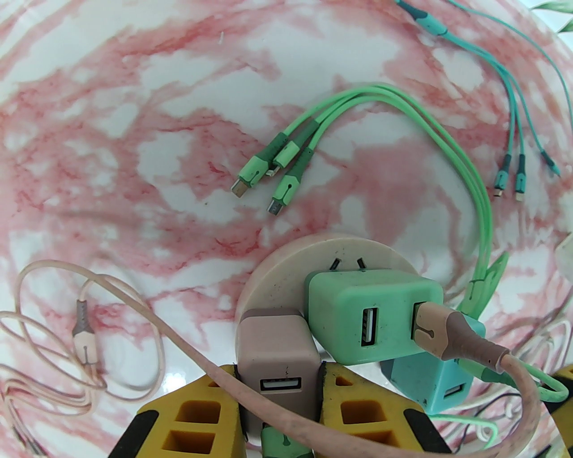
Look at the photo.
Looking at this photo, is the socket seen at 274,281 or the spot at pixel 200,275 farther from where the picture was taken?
spot at pixel 200,275
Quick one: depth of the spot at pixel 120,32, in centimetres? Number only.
13.6
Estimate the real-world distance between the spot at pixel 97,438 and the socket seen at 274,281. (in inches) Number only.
7.6
